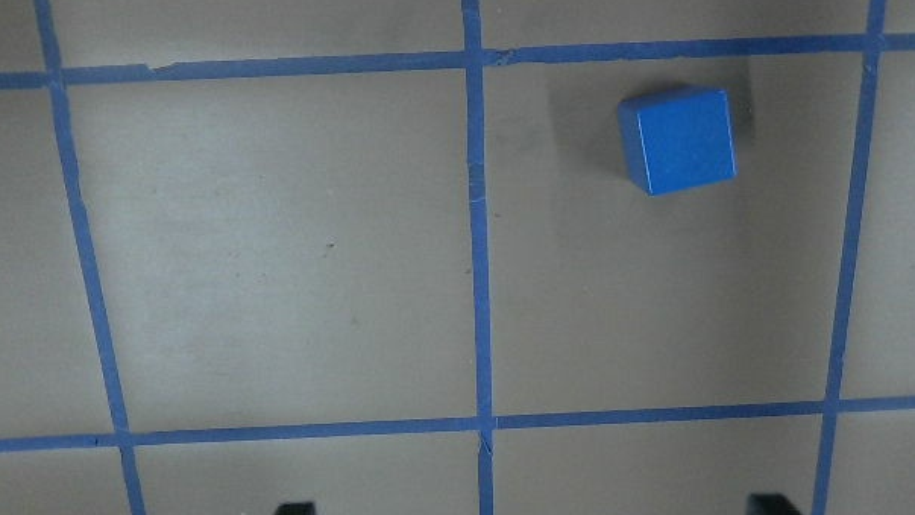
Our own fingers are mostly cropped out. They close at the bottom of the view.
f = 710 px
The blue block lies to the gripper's right.
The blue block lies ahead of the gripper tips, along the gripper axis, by 0.232 m.
